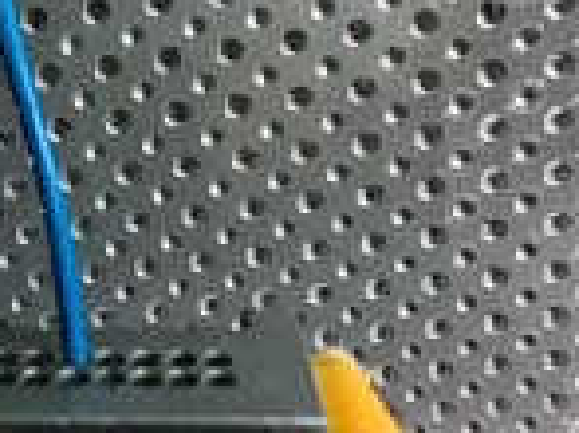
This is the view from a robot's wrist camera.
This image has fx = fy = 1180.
distance between pixel 135,135 and pixel 68,123 (centimetres): 2.3
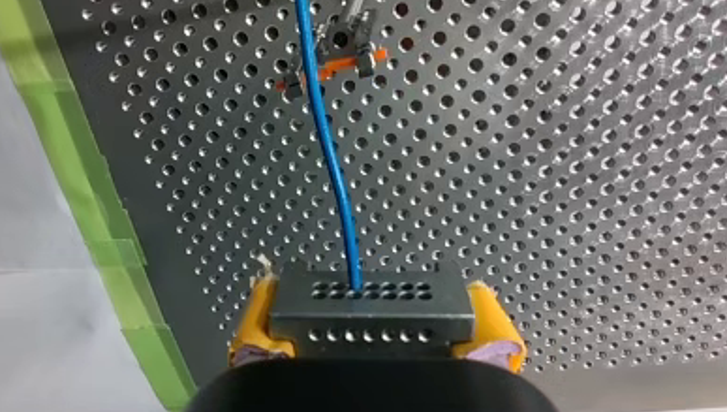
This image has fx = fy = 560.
distance between pixel 194,206 and the orange clip at 344,63 (centimetres): 26.2
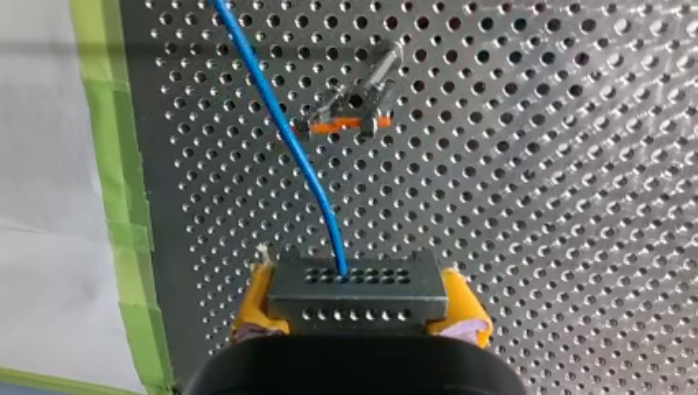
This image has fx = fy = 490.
distance between the orange clip at 349,120 and the dark perforated block at 354,293 (centimetres): 9.5
